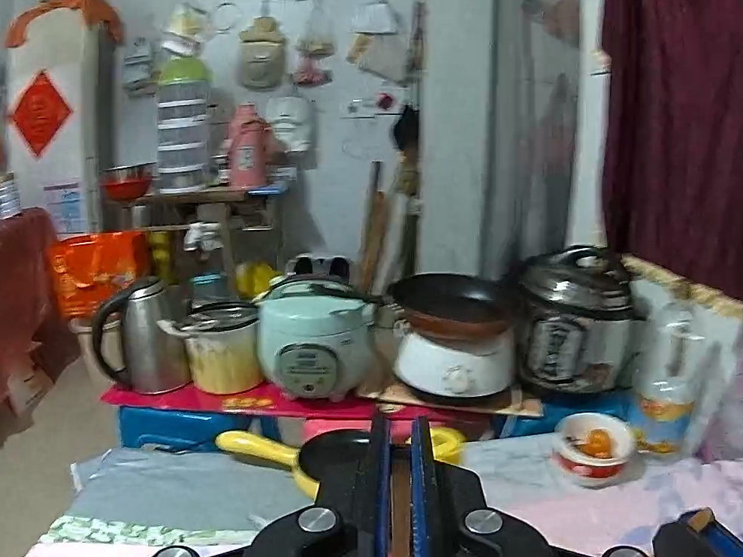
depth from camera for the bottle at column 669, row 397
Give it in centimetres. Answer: 61.8 cm
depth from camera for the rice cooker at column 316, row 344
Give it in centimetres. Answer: 79.1 cm
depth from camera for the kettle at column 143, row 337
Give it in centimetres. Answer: 81.6 cm
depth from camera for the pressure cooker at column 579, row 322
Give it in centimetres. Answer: 80.0 cm
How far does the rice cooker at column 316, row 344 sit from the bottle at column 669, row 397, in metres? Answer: 0.591 m
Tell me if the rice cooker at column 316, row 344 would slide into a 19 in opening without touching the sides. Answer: yes
